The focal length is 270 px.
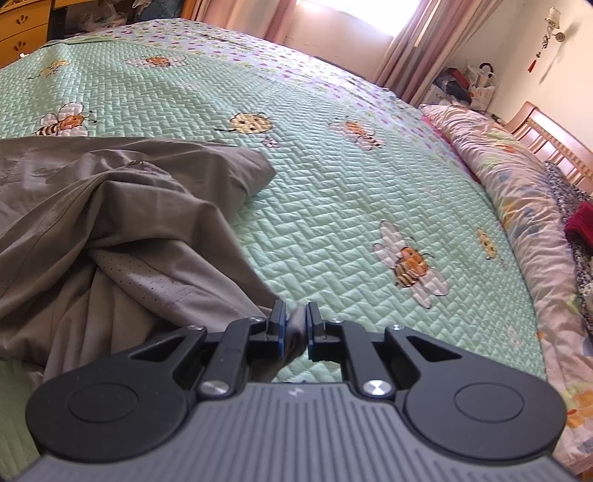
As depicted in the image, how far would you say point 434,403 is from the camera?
0.156 feet

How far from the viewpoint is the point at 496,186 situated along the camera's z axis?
727mm

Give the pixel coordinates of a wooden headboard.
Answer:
(549, 137)

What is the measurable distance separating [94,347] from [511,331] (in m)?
0.578

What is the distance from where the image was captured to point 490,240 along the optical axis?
567 millimetres

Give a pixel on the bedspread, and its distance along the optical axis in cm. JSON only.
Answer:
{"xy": [334, 178], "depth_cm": 44.6}

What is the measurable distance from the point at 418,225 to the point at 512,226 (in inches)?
17.38

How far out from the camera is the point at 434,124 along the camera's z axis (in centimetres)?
123.9

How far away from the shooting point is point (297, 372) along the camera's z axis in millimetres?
218

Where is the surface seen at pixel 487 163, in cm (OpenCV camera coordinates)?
(68.2, -27.8, 79.1)

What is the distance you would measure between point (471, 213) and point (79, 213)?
2.551ft

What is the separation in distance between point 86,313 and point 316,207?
30.6 cm

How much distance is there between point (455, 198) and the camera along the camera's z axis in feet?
2.099

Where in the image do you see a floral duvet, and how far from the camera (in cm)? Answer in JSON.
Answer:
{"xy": [519, 208], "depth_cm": 60.8}

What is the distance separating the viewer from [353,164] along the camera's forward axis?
513 mm

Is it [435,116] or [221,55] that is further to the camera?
[435,116]

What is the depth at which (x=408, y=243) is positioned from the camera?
1.346 feet

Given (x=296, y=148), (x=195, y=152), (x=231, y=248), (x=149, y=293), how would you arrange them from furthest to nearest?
(x=296, y=148) → (x=195, y=152) → (x=231, y=248) → (x=149, y=293)

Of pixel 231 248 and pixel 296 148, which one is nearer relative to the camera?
pixel 231 248

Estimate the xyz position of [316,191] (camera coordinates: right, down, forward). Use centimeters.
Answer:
(2.9, -7.3, 40.7)
